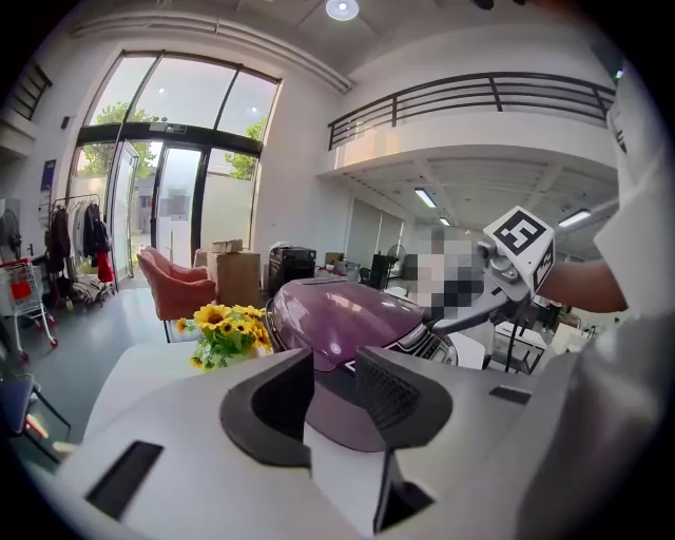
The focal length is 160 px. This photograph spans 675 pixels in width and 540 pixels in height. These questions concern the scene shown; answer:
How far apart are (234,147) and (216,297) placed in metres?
2.565

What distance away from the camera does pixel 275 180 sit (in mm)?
2596

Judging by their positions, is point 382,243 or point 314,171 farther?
point 382,243

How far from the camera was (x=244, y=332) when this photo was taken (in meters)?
0.294

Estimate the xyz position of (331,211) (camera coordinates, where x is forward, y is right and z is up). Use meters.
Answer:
(3.614, -0.019, 1.390)

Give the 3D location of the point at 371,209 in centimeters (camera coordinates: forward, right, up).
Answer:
(471.7, 122.5, 191.3)

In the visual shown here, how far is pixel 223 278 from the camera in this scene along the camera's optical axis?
152.5 centimetres

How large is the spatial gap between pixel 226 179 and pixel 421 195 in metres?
3.820

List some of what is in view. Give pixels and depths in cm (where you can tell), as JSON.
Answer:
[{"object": "pink chair", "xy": [170, 286]}, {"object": "box", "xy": [237, 277], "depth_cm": 167.1}, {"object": "purple cooker", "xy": [328, 311]}, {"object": "white table", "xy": [138, 374]}]

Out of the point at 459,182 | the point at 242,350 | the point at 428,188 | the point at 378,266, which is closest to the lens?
the point at 242,350

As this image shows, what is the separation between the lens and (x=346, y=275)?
3.712 metres

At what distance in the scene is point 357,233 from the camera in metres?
4.490

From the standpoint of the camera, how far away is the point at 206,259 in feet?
6.647

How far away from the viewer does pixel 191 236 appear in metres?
2.102

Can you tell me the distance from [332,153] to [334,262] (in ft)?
7.880

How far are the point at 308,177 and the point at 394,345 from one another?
3.496 meters

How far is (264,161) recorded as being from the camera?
92.97 inches

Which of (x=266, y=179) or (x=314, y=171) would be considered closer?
(x=266, y=179)
